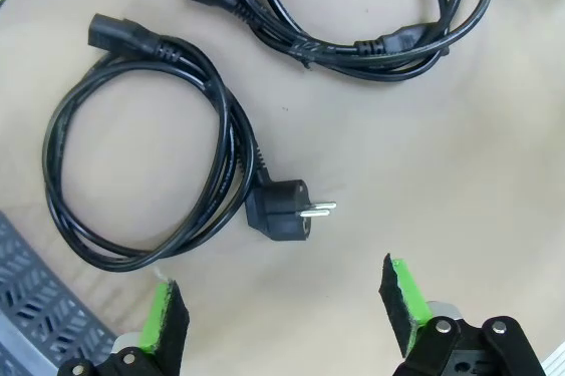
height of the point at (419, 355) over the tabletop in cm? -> 16.1 cm.
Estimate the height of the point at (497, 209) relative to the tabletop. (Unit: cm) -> 0.0 cm.
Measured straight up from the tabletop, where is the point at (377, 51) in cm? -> 1.7 cm.
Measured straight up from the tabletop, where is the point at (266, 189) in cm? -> 2.2 cm.
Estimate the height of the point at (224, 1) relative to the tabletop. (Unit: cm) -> 2.7 cm.
